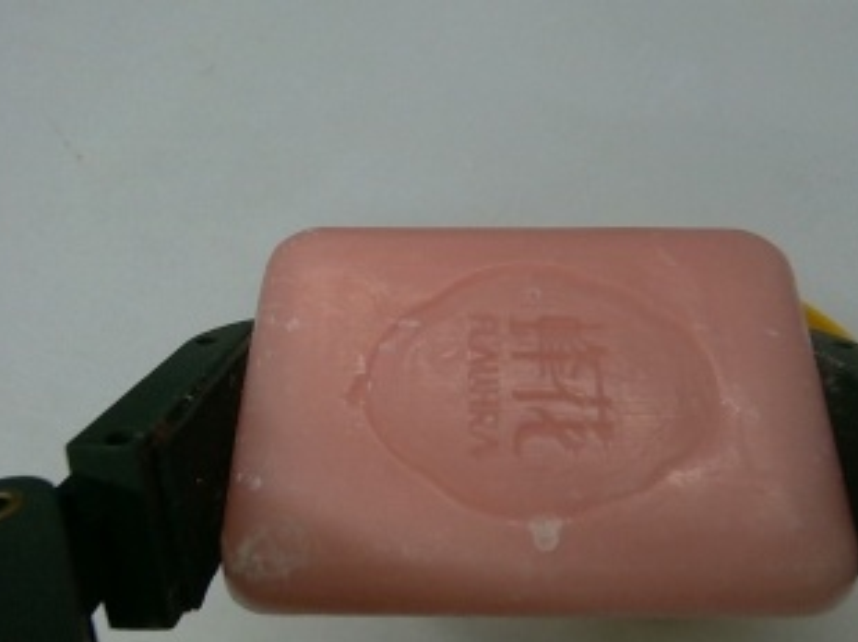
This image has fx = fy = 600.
1. Give an estimate of the overall length of the pink soap bar. Use centimetres. Format: JSON
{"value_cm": 7.6}
2. Before I do anything, I need to know how wide the pink soap bar is. Use centimetres. Format: JSON
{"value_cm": 5.0}
